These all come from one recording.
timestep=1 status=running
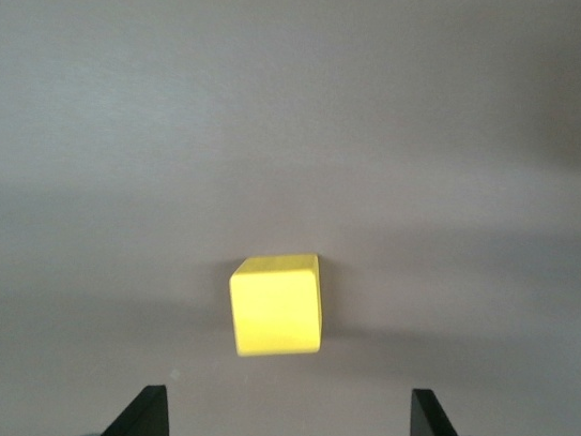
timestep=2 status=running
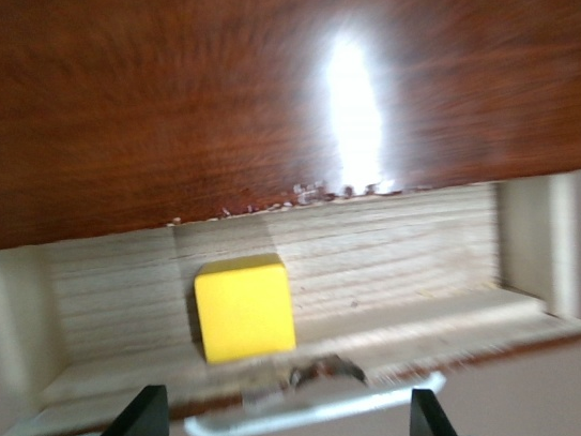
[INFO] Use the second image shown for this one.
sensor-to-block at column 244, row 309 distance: 234mm.
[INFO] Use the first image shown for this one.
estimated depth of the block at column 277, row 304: 238mm.
